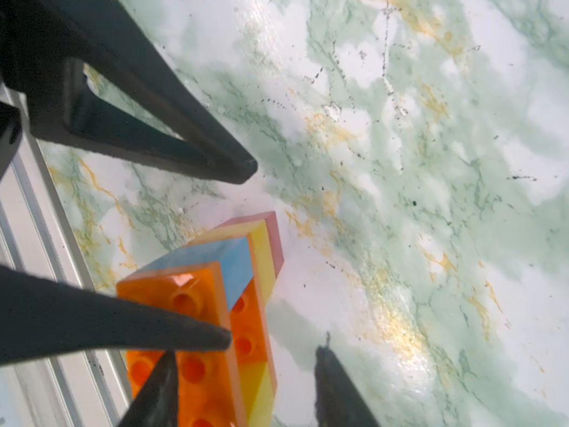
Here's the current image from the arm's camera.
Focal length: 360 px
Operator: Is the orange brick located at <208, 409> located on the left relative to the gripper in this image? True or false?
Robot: true
